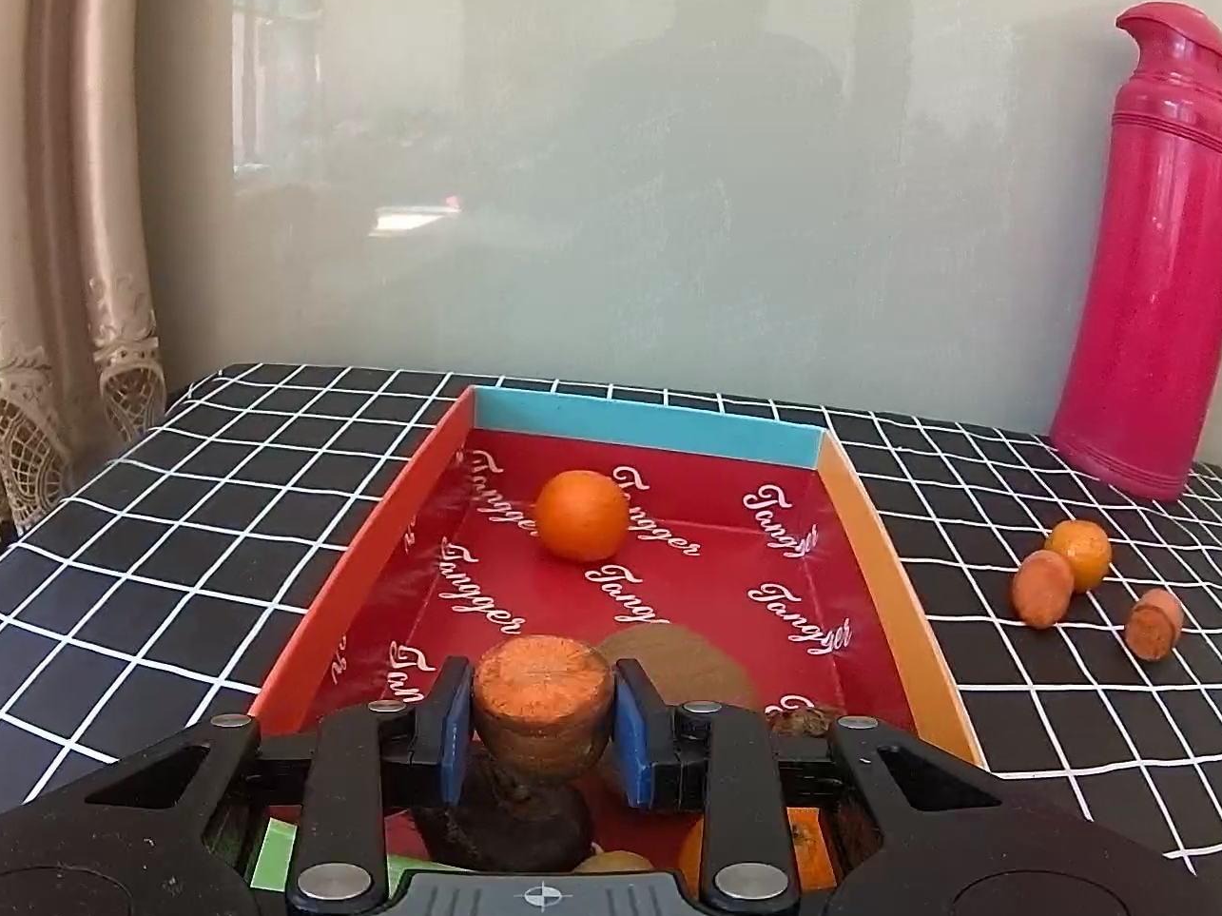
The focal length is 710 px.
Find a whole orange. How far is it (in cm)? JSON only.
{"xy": [578, 511], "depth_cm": 28.8}
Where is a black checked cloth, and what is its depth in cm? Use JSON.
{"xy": [150, 605], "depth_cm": 26.1}
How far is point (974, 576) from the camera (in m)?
0.309
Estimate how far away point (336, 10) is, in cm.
43.9
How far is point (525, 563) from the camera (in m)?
0.302
